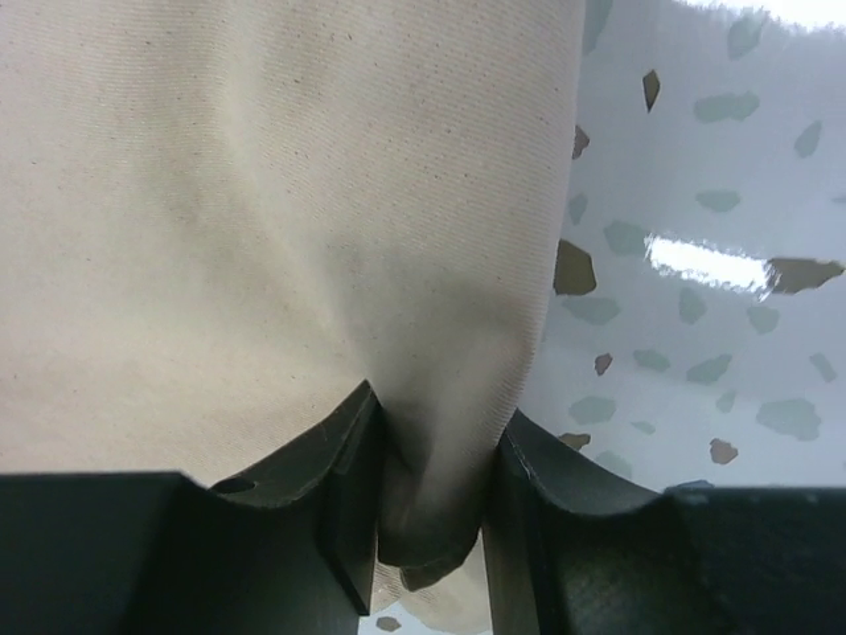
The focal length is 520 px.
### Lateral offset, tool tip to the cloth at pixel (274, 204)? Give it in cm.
left: 3.8

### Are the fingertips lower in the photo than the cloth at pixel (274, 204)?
yes

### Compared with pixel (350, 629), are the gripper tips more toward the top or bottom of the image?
top

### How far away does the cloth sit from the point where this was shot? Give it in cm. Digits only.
12.8

